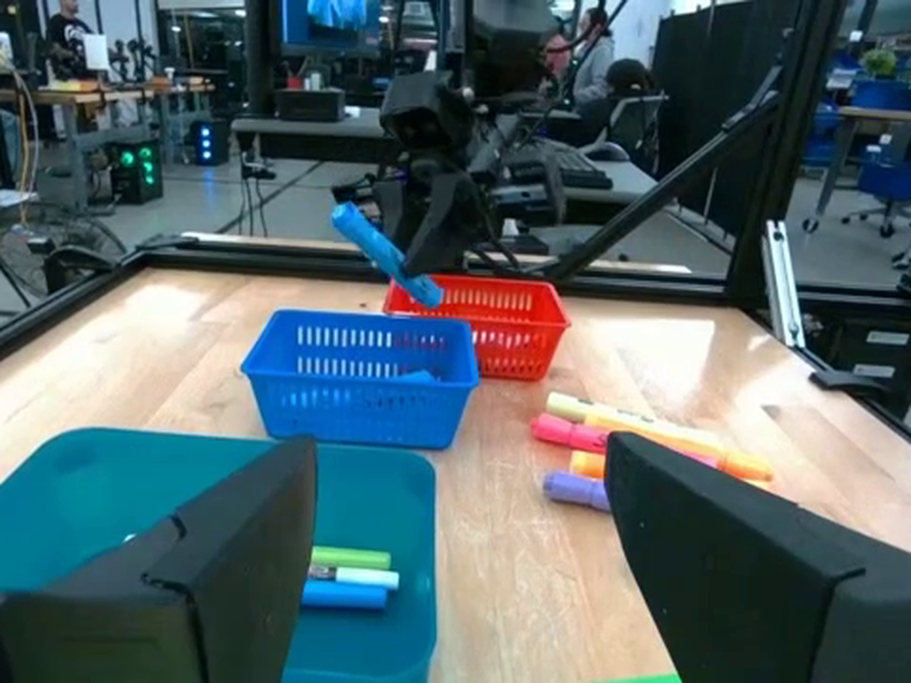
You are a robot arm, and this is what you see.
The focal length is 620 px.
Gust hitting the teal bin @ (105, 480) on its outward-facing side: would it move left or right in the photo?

Right

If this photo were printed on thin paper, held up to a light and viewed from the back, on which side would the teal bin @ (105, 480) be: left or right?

Right

